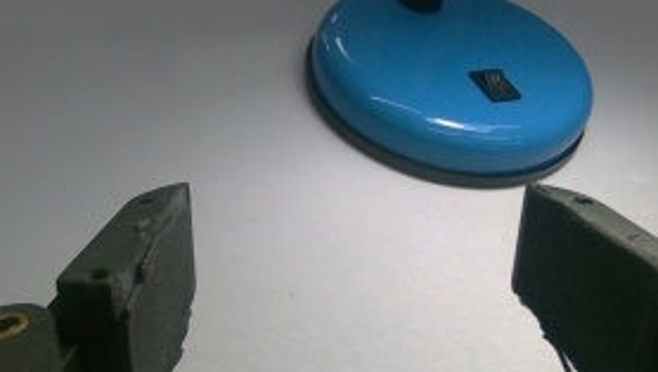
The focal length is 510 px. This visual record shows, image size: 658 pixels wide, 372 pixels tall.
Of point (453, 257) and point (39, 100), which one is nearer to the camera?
point (453, 257)

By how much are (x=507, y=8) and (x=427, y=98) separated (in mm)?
101

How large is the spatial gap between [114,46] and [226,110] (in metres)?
0.074

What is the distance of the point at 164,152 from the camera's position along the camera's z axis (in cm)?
21.4

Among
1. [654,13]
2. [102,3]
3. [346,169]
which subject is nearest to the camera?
[346,169]

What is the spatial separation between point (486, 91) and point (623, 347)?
173 millimetres

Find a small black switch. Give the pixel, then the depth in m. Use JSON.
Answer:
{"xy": [495, 84], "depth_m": 0.238}

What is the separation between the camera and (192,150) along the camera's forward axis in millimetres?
217

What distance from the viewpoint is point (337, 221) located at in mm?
202

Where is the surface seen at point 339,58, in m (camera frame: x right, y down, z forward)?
(0.005, -0.058, 0.239)

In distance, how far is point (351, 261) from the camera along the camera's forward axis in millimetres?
190

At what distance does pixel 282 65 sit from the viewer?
26.7 cm

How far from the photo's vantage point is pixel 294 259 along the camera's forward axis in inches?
7.37

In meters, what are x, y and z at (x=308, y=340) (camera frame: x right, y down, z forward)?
(-0.007, 0.051, 0.167)

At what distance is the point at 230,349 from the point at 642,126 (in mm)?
241

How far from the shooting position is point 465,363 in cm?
16.9

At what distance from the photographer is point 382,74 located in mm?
233

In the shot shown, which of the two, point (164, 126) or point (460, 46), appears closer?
point (164, 126)
